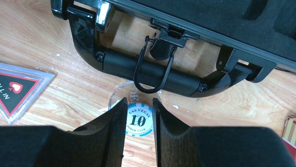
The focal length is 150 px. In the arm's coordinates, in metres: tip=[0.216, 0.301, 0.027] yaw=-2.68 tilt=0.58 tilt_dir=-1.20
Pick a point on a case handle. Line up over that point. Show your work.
Case handle: at (150, 71)
Spot straight below the gripper: (140, 97)
Error right in the image ≈ 0.009 m
Error up in the image ≈ 0.034 m
Image right, in the arm's axes = (cos(yaw), sin(yaw)) = (cos(-2.68), sin(-2.68)) = (-0.895, -0.445)
Image up, in the arm's axes = (-sin(yaw), cos(yaw)) = (0.445, -0.895)
Move = error right · image right + error up · image up = 0.009 · (-0.895, -0.445) + 0.034 · (0.445, -0.895) = (0.007, -0.034) m
Goal = tip + move = (0.216, 0.301) + (0.007, -0.034) = (0.223, 0.267) m
Length of the move = √(0.007² + (-0.034)²) = 0.035 m
Lined up to begin with (within 0.02 m)? 0.035 ≥ 0.02, so no
